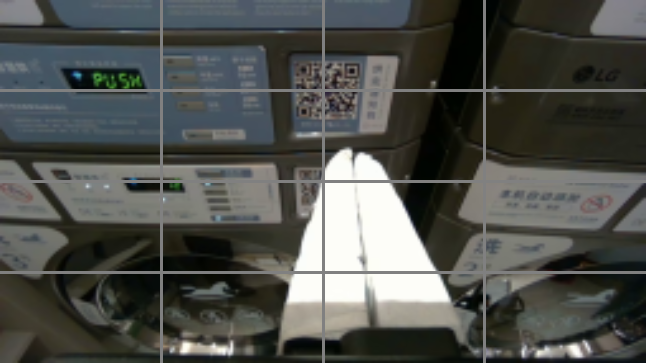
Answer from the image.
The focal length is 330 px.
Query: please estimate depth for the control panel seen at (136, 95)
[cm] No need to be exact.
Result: It's 31 cm away.
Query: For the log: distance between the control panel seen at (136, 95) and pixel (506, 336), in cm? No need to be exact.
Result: Straight line: 85 cm.
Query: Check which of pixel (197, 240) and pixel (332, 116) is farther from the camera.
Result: The more distant is pixel (197, 240).
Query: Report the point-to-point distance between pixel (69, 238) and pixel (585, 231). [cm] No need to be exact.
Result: Roughly 74 cm in a straight line.
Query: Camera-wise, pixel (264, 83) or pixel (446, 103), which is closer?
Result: Pixel (264, 83) is nearer.
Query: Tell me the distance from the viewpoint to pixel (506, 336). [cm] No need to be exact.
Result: The depth is 75 cm.
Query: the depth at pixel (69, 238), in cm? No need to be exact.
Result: Maybe 49 cm.
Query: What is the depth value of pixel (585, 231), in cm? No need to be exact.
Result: Around 46 cm.
